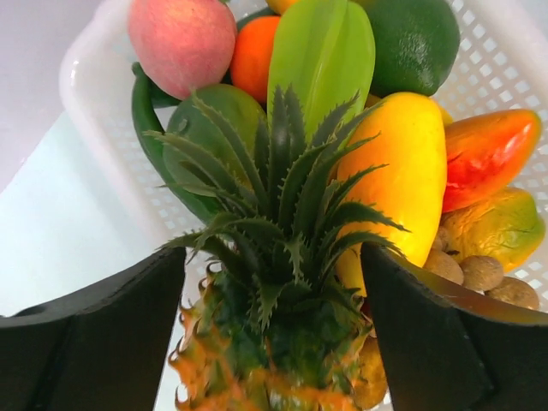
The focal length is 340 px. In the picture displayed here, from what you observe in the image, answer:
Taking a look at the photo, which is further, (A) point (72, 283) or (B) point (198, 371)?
(A) point (72, 283)

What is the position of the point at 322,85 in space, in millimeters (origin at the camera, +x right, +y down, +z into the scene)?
(23, -58, 167)

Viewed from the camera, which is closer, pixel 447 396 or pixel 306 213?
pixel 447 396

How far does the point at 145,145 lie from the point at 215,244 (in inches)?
5.75

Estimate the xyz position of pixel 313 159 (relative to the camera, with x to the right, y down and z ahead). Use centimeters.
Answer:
(1.4, -1.6, 12.7)

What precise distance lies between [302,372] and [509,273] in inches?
7.11

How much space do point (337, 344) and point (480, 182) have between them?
5.43 inches

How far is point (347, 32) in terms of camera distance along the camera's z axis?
174 millimetres

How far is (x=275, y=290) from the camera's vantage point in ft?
0.45

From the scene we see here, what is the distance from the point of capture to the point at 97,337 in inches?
3.03

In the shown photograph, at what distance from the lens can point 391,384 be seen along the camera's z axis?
111 mm

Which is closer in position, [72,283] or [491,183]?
[491,183]

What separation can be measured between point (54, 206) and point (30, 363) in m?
0.39

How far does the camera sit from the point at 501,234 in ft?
0.71

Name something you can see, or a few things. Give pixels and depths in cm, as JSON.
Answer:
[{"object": "smooth yellow mango", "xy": [411, 163], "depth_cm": 17.2}, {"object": "toy pineapple", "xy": [282, 258], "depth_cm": 13.8}, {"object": "white plastic tray", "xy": [95, 112], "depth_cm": 25.3}, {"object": "round dark-green fruit", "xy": [411, 44], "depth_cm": 18.7}]

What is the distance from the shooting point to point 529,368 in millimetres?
55

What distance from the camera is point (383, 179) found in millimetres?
175

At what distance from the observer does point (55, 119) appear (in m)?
0.37
